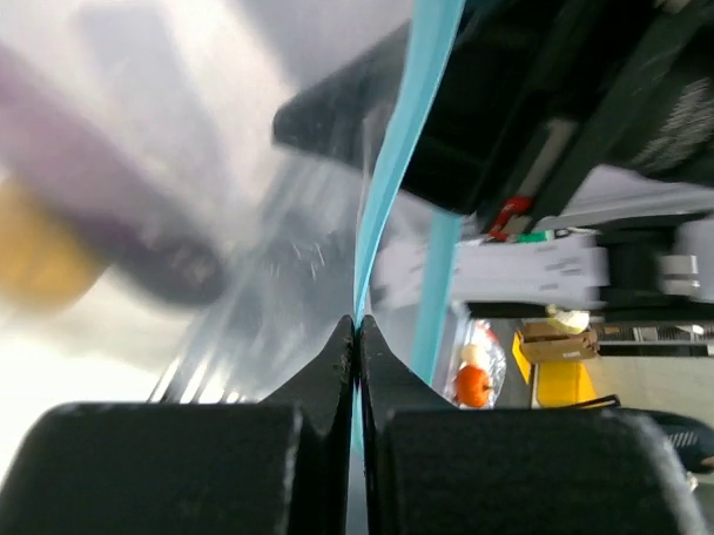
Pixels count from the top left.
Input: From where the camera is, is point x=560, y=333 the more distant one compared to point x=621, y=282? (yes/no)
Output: Yes.
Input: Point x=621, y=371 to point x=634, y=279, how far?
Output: Roughly 430.5 cm.
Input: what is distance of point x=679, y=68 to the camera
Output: Roughly 11.0 cm.
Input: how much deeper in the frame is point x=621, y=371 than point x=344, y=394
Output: Roughly 391.9 cm.
